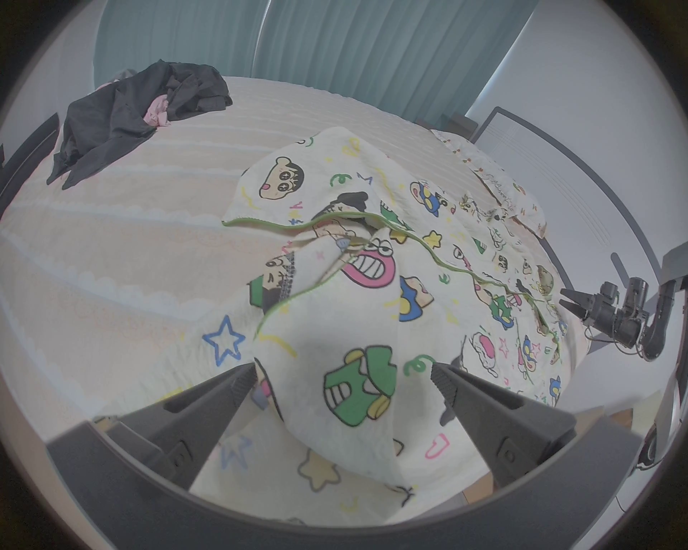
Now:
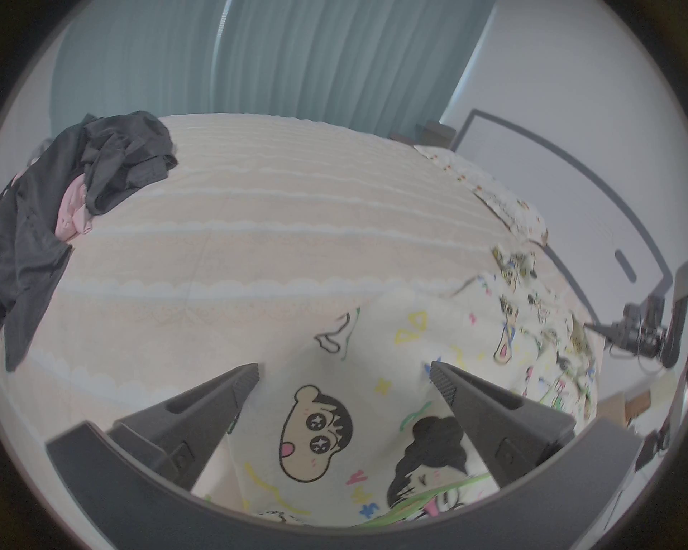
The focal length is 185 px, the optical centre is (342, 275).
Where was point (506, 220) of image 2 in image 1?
[498, 197]
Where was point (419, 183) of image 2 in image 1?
[416, 148]
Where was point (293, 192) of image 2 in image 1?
[309, 126]
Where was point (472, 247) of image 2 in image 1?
[442, 187]
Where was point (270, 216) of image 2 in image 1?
[291, 132]
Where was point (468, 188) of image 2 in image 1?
[470, 168]
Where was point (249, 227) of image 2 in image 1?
[277, 133]
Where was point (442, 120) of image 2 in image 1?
[467, 114]
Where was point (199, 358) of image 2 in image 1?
[237, 162]
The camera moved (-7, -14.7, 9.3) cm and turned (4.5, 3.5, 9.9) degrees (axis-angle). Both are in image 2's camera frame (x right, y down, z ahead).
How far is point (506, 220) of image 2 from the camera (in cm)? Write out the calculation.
Match in image 1: (498, 197)
Lens distortion: too large to triangulate
Estimated depth ≈ 48.5 cm
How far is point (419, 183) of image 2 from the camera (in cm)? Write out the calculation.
Match in image 1: (416, 148)
Lens distortion: too large to triangulate
Estimated depth ≈ 43.9 cm
